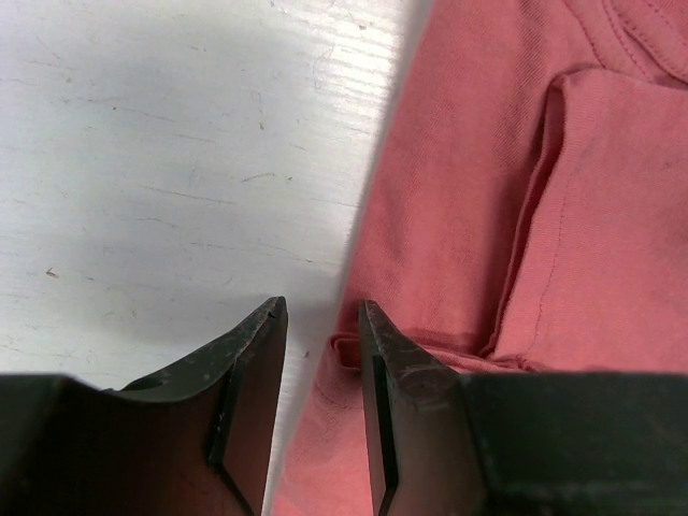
camera range to pixel (266, 62): 126 mm
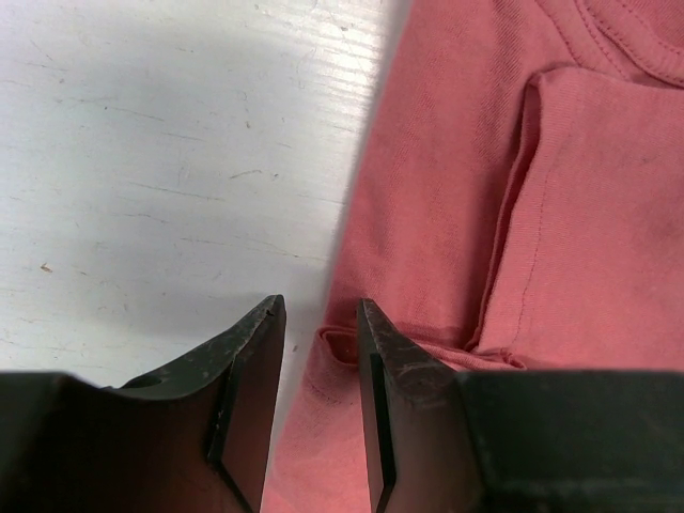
camera range to pixel (316, 139): 141 mm
